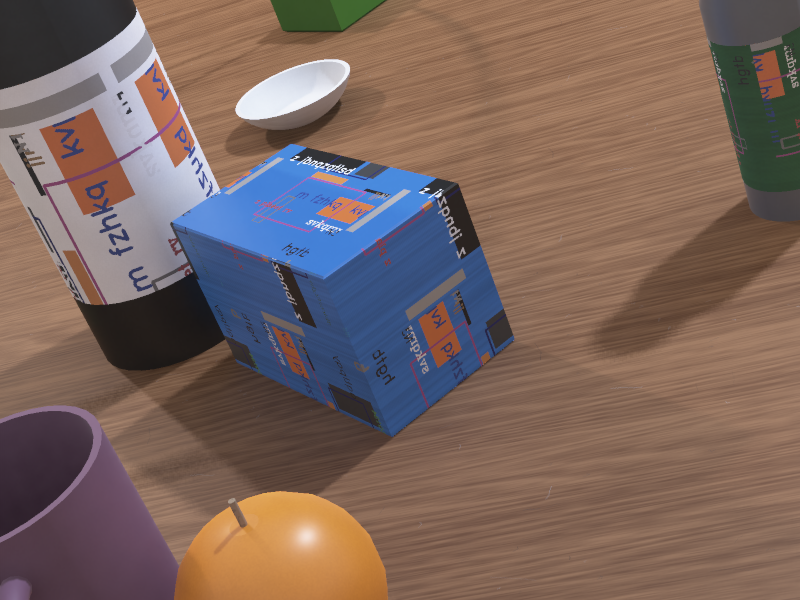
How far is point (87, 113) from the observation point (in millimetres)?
629

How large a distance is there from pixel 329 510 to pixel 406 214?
14.6 centimetres

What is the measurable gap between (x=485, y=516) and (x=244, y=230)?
6.55 inches

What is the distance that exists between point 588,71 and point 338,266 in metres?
0.33

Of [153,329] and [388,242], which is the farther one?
[153,329]

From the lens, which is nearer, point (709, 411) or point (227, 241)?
point (709, 411)

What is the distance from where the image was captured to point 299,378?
62.0 centimetres

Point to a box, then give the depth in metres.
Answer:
[347, 282], 0.547 metres

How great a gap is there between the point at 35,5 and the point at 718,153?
1.057ft

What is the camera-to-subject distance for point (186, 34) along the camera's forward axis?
1152 mm

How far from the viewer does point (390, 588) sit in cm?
50.1

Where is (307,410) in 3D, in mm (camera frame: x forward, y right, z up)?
(617, -40, -48)

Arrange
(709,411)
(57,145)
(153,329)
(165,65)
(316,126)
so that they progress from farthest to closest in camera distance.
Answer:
(165,65) → (316,126) → (153,329) → (57,145) → (709,411)

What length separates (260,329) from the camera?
622mm

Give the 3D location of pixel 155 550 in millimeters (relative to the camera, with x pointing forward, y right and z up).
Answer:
(484, -83, -85)

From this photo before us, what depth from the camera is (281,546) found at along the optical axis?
17.31 inches

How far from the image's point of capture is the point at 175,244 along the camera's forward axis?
66.8 cm

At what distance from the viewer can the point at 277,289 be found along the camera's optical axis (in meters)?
0.58
